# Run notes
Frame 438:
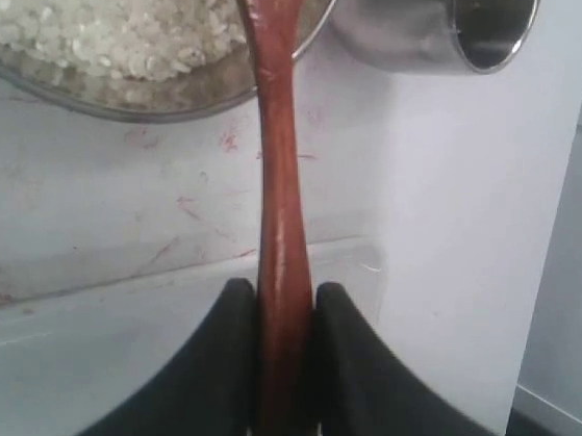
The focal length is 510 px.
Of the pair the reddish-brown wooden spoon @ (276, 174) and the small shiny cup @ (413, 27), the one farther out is the small shiny cup.
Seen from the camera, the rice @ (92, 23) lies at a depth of 13.9 cm.
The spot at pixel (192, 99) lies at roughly 14.9 cm from the camera.
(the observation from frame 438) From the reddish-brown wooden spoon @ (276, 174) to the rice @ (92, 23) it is 7.5 cm.
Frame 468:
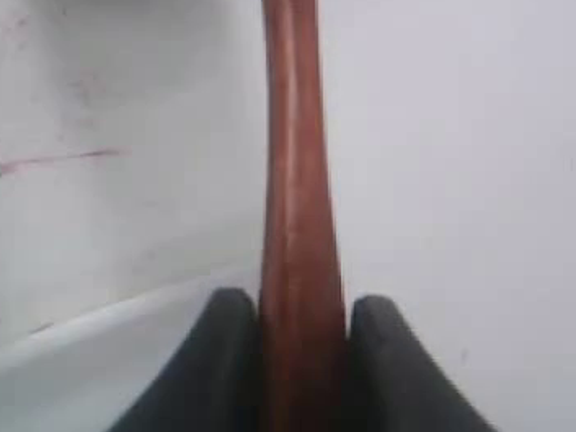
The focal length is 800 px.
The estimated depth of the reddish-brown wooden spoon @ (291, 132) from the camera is 10.5 cm.
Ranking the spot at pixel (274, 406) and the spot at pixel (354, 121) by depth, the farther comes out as the spot at pixel (354, 121).
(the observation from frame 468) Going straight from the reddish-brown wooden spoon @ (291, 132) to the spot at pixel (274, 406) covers 3.6 cm.
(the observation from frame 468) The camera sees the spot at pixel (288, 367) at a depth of 9.9 cm.
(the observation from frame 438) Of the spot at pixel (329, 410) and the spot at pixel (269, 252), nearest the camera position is the spot at pixel (329, 410).
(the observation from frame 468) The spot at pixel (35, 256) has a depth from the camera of 25.3 cm.
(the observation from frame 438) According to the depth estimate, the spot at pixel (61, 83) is 13.3 cm from the camera.
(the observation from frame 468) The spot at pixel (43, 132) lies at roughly 25.3 cm from the camera.
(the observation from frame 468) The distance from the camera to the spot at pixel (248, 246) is 30.6 cm.
